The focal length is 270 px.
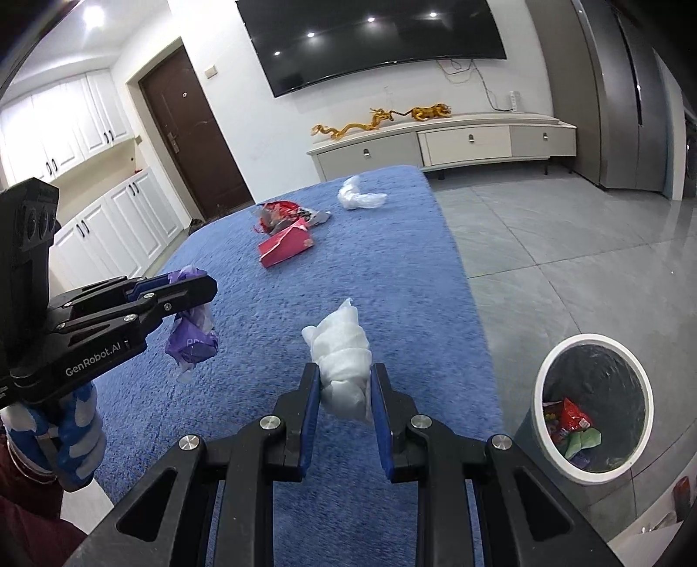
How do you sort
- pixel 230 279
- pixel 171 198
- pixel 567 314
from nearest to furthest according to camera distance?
pixel 230 279
pixel 567 314
pixel 171 198

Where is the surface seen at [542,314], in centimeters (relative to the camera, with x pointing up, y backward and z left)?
(-3.3, -64.7, -60.0)

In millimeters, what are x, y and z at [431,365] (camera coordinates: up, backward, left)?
(-40, -166, -57)

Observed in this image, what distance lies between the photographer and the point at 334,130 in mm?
1393

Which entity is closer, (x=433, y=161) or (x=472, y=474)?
(x=472, y=474)

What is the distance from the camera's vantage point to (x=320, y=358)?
0.403 ft

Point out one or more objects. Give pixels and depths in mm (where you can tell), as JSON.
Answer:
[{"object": "white tissue wad", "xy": [342, 353], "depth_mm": 117}, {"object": "dark door", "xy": [192, 131], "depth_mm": 1908}, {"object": "white-rimmed trash bin", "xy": [595, 408]}]

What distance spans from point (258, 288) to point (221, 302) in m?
0.056

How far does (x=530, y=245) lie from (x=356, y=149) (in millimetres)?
1049

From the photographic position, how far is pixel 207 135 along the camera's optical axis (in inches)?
76.88

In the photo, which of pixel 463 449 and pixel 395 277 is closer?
pixel 463 449

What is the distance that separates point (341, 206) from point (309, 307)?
215 mm

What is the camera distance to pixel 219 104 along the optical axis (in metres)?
1.329

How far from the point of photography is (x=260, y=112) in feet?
4.574

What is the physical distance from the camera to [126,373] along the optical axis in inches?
10.89

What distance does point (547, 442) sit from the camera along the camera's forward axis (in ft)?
0.768

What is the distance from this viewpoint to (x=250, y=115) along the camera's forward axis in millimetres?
1408

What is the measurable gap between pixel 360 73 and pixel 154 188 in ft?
7.144
